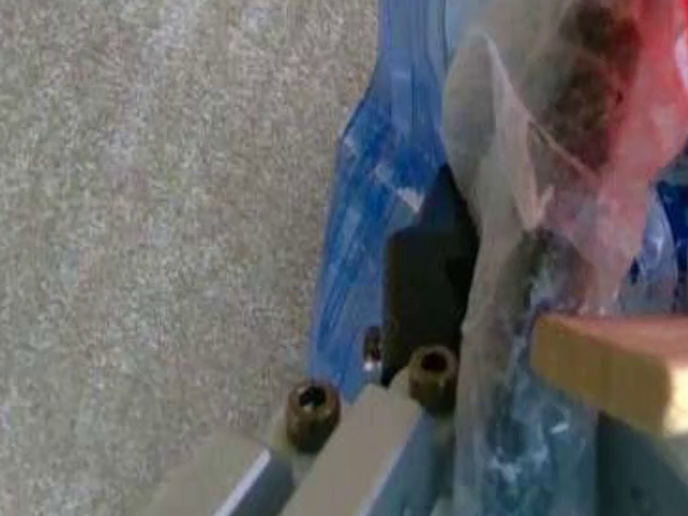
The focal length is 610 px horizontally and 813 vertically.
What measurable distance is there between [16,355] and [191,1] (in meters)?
0.19

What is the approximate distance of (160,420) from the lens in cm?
37.6

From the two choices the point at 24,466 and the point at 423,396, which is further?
the point at 24,466

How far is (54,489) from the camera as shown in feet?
1.23

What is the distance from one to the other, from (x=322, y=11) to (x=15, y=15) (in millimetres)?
188

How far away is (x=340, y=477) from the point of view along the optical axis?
8.5cm

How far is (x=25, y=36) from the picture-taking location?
0.39 meters

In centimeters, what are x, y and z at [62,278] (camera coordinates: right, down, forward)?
(-16.7, 0.9, 38.0)

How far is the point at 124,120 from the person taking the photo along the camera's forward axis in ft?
1.27

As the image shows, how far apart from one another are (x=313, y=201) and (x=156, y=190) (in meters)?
0.10

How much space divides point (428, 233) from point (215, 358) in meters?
0.27

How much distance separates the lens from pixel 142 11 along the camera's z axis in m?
0.39

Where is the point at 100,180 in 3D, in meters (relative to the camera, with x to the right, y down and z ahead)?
(-0.147, -0.036, 0.384)

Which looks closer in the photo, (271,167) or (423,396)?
(423,396)

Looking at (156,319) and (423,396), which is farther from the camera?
(156,319)

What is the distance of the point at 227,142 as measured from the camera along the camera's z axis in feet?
1.27

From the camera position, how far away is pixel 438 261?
126 millimetres

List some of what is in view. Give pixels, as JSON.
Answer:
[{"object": "crinkly whitish bag", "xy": [539, 130]}]
